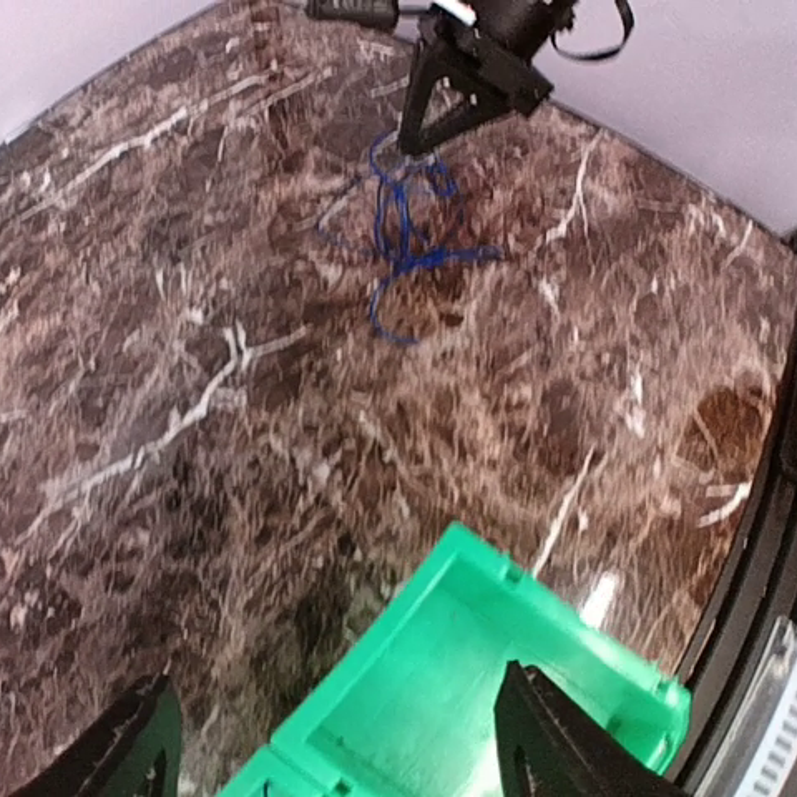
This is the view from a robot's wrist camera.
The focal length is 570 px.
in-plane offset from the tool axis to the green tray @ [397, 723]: right 3.4cm, down 17.1cm
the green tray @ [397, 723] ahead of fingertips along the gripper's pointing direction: 10.9cm
